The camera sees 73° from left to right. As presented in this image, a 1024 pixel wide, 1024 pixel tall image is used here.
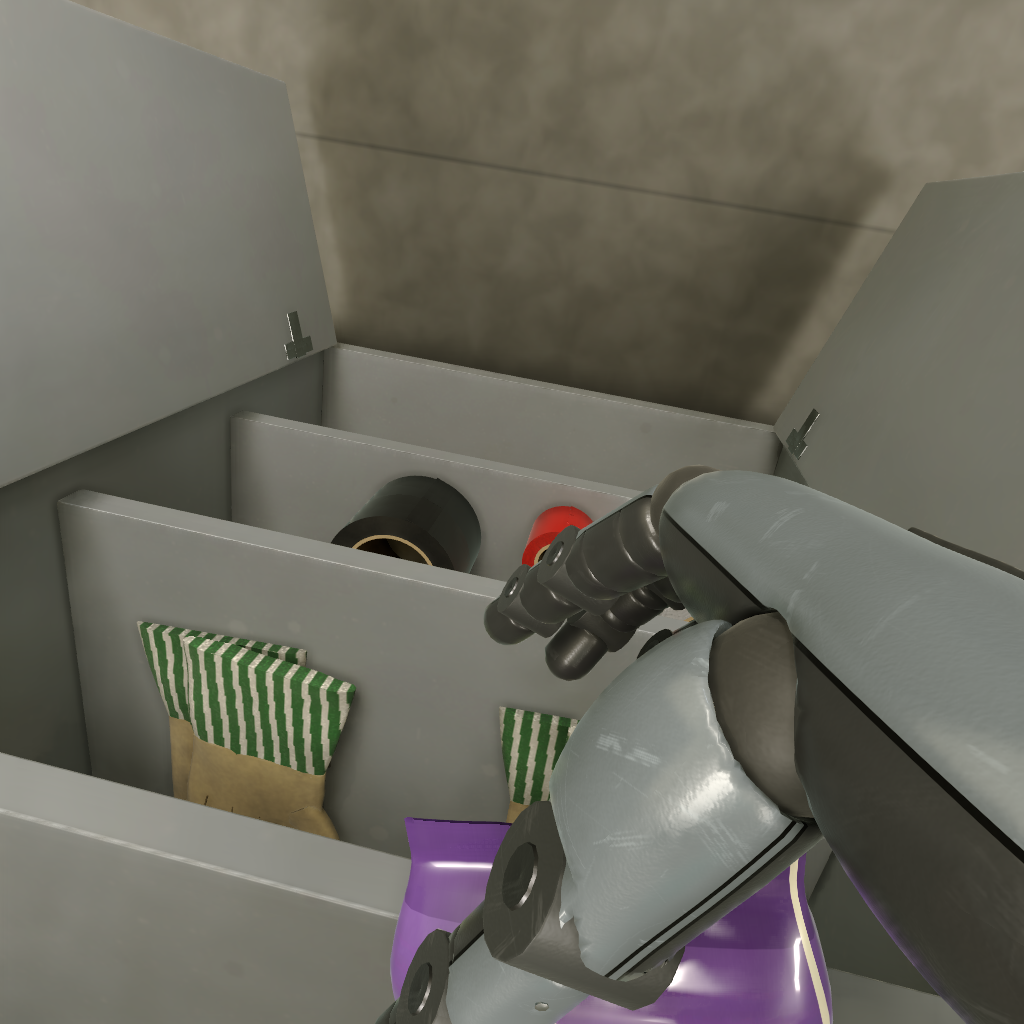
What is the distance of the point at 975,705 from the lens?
5.8 cm

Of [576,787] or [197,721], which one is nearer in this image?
[576,787]

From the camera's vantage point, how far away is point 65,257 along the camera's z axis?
44.1 cm

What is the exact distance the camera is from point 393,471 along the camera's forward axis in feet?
2.124

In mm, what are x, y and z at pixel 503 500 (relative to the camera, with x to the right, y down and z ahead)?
(-8, -11, 640)

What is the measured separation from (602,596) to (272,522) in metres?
0.586

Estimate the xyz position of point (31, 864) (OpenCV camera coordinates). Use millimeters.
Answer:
(-179, 131, 259)

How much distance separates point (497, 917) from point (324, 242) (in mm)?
874

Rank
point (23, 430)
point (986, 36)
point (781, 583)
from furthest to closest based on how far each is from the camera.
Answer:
point (986, 36)
point (23, 430)
point (781, 583)

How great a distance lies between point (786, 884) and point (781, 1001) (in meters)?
0.024

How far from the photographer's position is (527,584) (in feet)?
0.610

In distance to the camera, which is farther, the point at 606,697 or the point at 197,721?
the point at 197,721

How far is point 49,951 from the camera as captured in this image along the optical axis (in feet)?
0.918

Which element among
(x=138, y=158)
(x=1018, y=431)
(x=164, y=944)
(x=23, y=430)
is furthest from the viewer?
(x=138, y=158)

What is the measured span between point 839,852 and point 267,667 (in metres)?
0.439

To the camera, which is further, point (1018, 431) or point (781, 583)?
point (1018, 431)

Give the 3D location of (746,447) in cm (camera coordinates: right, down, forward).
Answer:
(27.0, -7.4, 79.9)

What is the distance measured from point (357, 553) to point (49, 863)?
0.770 feet

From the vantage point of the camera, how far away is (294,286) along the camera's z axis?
2.396 feet

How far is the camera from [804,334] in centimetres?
80.2

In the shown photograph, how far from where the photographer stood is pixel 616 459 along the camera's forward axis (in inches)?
32.69

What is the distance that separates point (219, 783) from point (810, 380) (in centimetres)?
66.3

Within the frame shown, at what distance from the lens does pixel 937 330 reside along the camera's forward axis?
1.691ft
